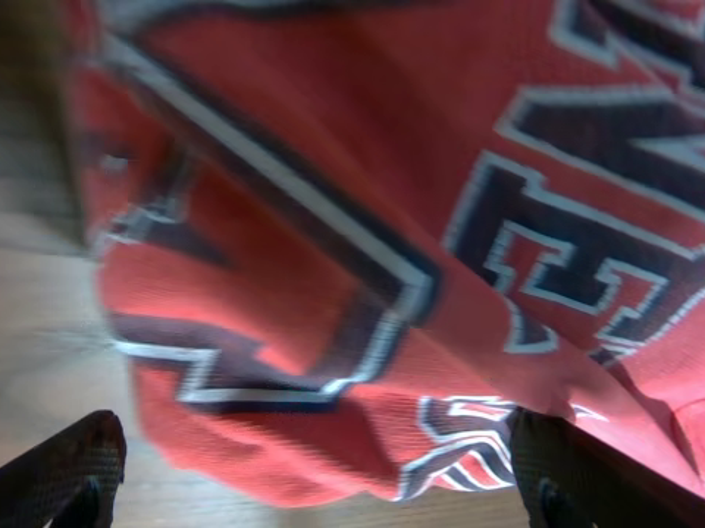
Question: What's the length of the vector from the point at column 50, row 94 to the point at column 504, row 373 in centimeters? A rough figure will do. Number only.
Answer: 10

Question: What's the length of the vector from the point at column 24, row 291 to the point at column 47, row 195 in centimeters? A rough figure will do. Number only.
Answer: 3

Question: What's the length of the vector from the point at column 550, row 452 to the point at column 53, row 189 in centimeters? A rough figure will do. Number only.
Answer: 11

